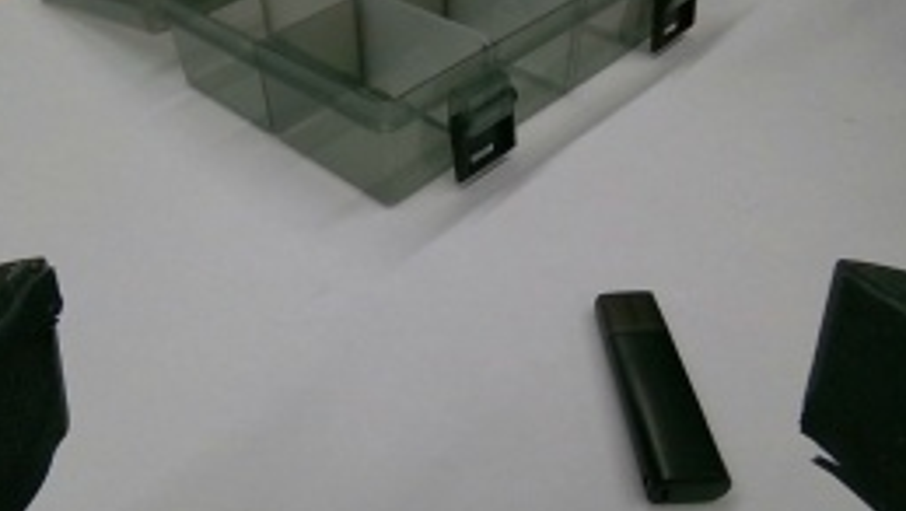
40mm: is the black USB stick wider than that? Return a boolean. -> False
